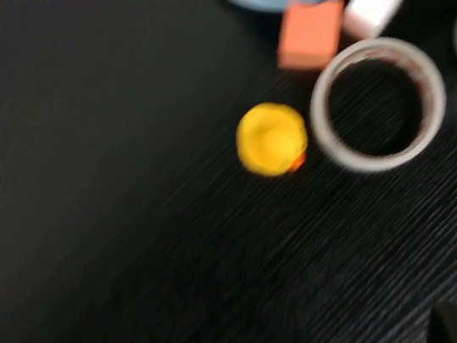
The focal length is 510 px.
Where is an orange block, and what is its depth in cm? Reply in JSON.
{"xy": [311, 25], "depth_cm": 37.7}
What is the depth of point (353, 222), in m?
0.389
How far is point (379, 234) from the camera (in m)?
0.389
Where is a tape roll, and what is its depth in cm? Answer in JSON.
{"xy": [394, 51], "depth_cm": 39.2}
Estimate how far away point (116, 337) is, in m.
0.381
